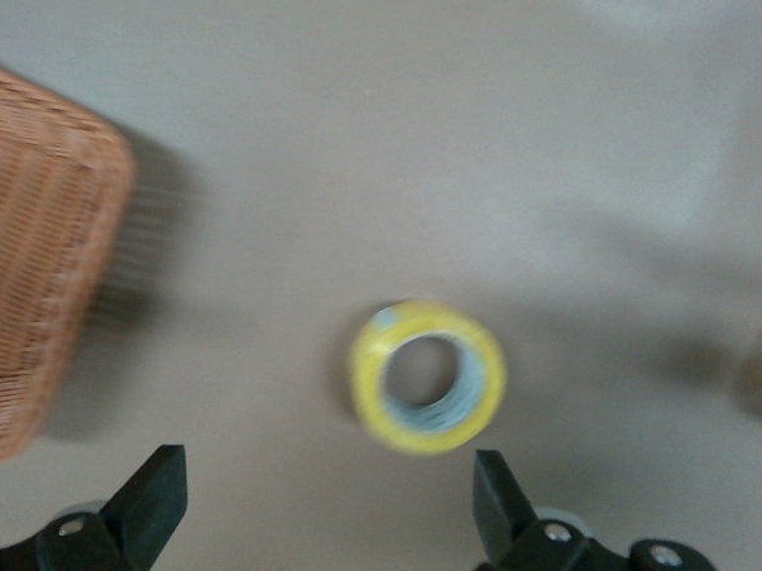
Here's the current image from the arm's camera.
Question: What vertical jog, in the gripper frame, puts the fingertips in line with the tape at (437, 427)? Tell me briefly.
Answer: You'd move 6.2 cm down.

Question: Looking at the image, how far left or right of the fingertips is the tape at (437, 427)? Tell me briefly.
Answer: 6.9 cm right, roughly.

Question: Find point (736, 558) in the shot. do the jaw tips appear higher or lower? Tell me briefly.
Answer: The jaw tips are higher in the shot.

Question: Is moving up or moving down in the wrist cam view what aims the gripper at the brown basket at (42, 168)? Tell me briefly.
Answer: It's up.

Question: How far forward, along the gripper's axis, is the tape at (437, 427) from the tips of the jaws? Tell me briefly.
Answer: 21.0 cm more.

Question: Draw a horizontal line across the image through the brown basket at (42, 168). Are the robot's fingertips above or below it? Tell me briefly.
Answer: In the image, the robot's fingertips are below the brown basket at (42, 168).

